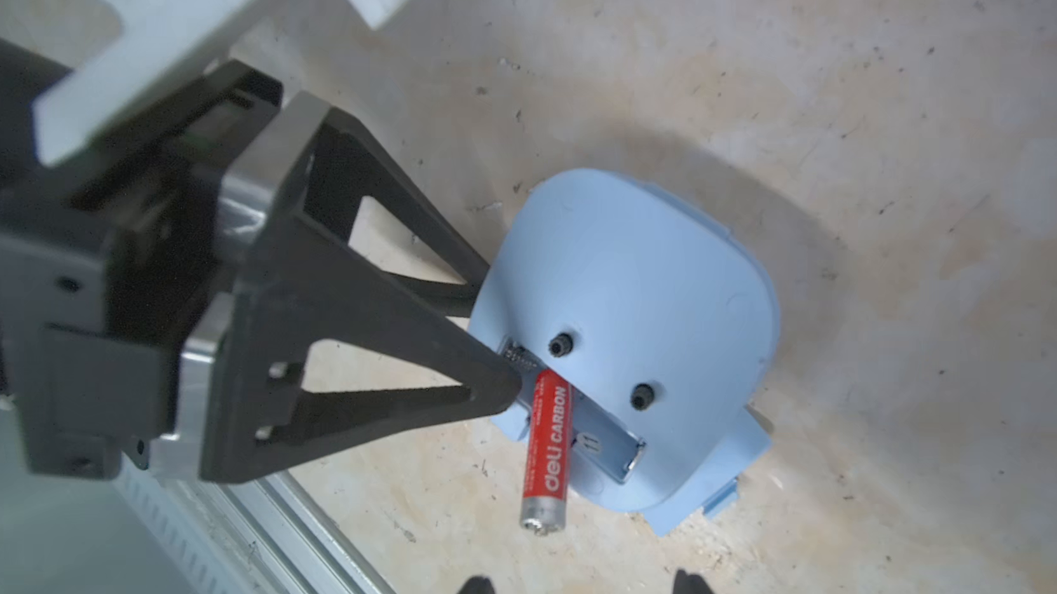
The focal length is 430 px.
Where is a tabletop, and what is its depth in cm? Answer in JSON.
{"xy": [907, 132], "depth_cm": 12.8}
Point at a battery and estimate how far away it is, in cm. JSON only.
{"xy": [548, 450], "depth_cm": 12.9}
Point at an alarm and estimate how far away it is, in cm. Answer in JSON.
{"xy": [629, 276], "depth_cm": 12.5}
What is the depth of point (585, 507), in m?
0.186
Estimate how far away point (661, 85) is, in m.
0.150
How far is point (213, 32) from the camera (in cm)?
7.9
